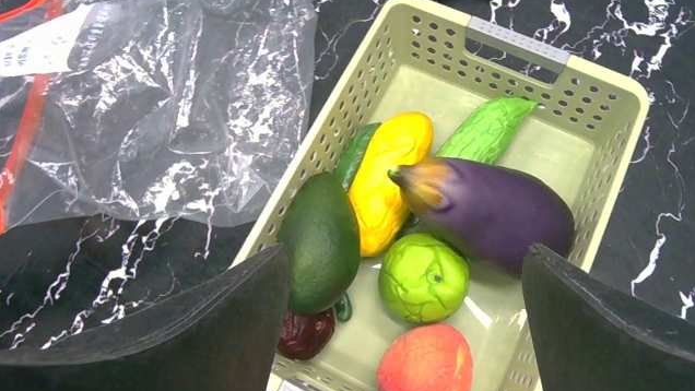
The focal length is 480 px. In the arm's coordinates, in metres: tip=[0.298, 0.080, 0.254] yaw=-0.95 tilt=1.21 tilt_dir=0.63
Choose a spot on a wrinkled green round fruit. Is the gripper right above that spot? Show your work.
Wrinkled green round fruit: at (424, 276)
Where the gripper would land: (411, 308)
Gap right in the picture ≈ 0.009 m
Gap up in the picture ≈ 0.019 m
Picture right, in the arm's axes = (cos(yaw), sin(yaw)) = (cos(-0.95), sin(-0.95)) = (0.582, -0.813)
Picture up, in the arm's axes = (-sin(yaw), cos(yaw)) = (0.813, 0.582)
Move = gap right × picture right + gap up × picture up = 0.009 × (0.582, -0.813) + 0.019 × (0.813, 0.582) = (0.021, 0.004) m
Target = tip + move = (0.298, 0.080) + (0.021, 0.004) = (0.319, 0.084) m
Length of the move = √(0.021² + 0.004²) = 0.021 m
Lined up (within 0.02 m)? 0.021 ≥ 0.02, so no
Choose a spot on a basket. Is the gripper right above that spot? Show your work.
Basket: at (414, 71)
Where the gripper would land: (411, 308)
Gap right in the picture ≈ 0.003 m
Gap up in the picture ≈ 0.216 m
Picture right, in the arm's axes = (cos(yaw), sin(yaw)) = (cos(-0.95), sin(-0.95)) = (0.582, -0.813)
Picture up, in the arm's axes = (-sin(yaw), cos(yaw)) = (0.813, 0.582)
Move = gap right × picture right + gap up × picture up = 0.003 × (0.582, -0.813) + 0.216 × (0.813, 0.582) = (0.177, 0.123) m
Target = tip + move = (0.298, 0.080) + (0.177, 0.123) = (0.475, 0.203) m
Length of the move = √(0.177² + 0.123²) = 0.216 m
Lined up (within 0.02 m)? 0.216 ≥ 0.02, so no
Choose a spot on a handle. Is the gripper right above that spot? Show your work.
Handle: at (492, 34)
Where the gripper would land: (411, 308)
Gap right in the picture ≈ 0.061 m
Gap up in the picture ≈ 0.196 m
Picture right, in the arm's axes = (cos(yaw), sin(yaw)) = (cos(-0.95), sin(-0.95)) = (0.582, -0.813)
Picture up, in the arm's axes = (-sin(yaw), cos(yaw)) = (0.813, 0.582)
Move = gap right × picture right + gap up × picture up = 0.061 × (0.582, -0.813) + 0.196 × (0.813, 0.582) = (0.195, 0.064) m
Target = tip + move = (0.298, 0.080) + (0.195, 0.064) = (0.493, 0.144) m
Length of the move = √(0.195² + 0.064²) = 0.205 m
Lined up (within 0.02 m)? 0.205 ≥ 0.02, so no
